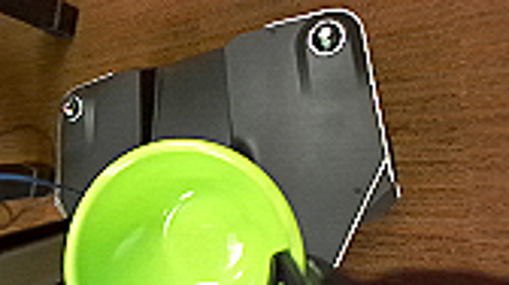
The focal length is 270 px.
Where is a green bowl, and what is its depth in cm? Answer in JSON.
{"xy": [183, 219], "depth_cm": 16.9}
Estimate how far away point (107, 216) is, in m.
0.157
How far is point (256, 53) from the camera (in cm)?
46.4
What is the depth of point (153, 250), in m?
0.166
